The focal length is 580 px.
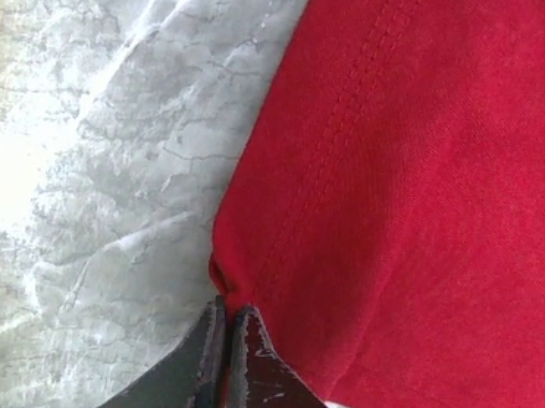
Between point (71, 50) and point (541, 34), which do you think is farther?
point (541, 34)

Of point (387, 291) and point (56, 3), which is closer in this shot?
point (56, 3)

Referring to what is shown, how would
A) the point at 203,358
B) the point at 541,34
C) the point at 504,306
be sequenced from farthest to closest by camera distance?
1. the point at 504,306
2. the point at 541,34
3. the point at 203,358

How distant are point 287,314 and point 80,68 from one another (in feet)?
0.276

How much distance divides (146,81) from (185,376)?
0.249 feet

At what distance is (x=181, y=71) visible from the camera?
14.1 centimetres

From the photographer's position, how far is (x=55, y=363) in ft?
0.521

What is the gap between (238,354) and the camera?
0.105m

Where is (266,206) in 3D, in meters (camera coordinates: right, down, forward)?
(-0.002, 0.001, 0.154)

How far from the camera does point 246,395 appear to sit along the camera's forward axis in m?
0.084

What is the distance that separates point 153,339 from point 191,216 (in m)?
0.039

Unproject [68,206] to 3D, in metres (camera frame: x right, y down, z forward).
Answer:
(-0.052, 0.001, 0.145)

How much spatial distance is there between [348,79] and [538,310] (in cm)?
10.4

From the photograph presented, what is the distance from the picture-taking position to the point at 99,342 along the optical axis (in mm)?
160

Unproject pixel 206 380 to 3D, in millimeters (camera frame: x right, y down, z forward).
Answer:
(-11, 29, 91)

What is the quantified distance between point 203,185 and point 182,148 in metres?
0.011

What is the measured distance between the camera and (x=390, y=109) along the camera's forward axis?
151mm

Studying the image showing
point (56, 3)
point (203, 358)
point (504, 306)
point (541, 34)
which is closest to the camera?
point (203, 358)

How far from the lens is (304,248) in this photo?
0.159 metres

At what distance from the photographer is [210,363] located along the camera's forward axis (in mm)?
99

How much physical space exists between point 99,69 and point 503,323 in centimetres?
14.6

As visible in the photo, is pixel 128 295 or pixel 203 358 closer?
pixel 203 358

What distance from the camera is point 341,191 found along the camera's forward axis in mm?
156
